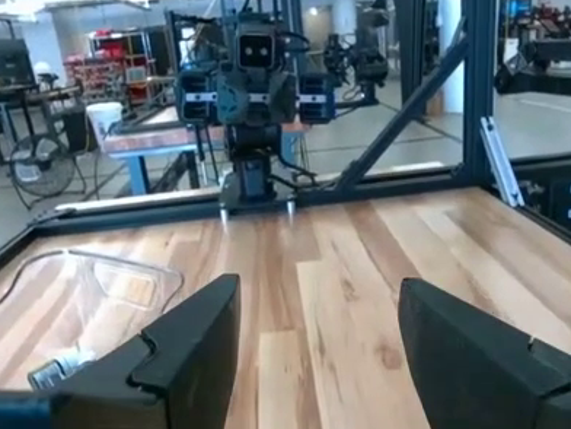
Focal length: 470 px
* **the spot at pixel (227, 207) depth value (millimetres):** 751
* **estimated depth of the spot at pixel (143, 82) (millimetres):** 4275
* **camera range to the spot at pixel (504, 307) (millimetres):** 433
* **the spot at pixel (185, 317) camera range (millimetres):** 80
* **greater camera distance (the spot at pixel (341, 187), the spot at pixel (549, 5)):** spot at pixel (549, 5)
